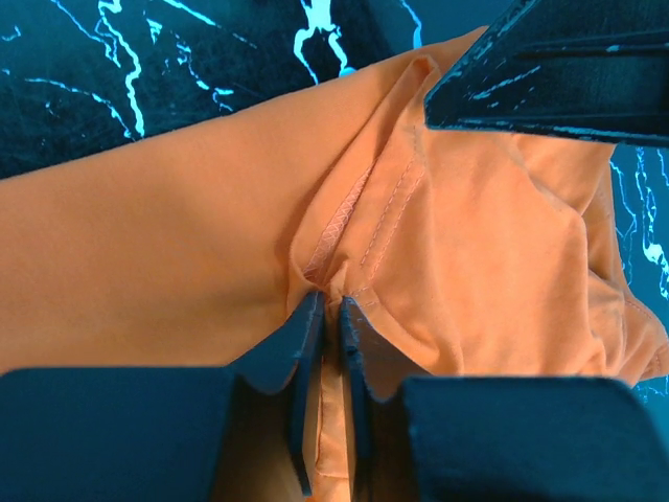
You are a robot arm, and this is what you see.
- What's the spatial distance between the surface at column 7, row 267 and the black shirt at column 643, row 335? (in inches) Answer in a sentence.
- I can't see the black shirt here.
- Report the depth value at the surface at column 453, row 434. (in inches) Answer in a sentence.
- The surface at column 453, row 434 is at a depth of 1.4 inches.
